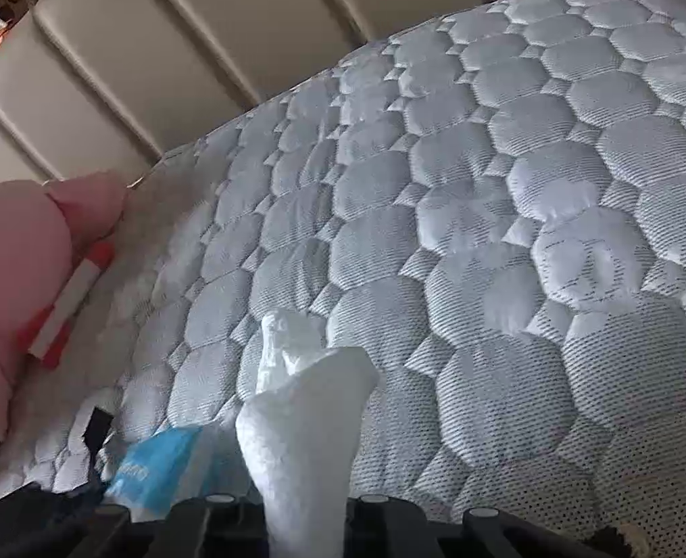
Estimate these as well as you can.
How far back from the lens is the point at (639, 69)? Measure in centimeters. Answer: 33.4 cm
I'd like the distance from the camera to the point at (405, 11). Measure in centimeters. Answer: 58.9 cm
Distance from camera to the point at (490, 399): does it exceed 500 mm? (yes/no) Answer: no
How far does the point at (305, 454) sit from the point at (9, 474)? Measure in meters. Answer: 0.514 m
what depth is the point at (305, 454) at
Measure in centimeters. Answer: 9.7 cm
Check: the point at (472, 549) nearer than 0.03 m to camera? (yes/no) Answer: no
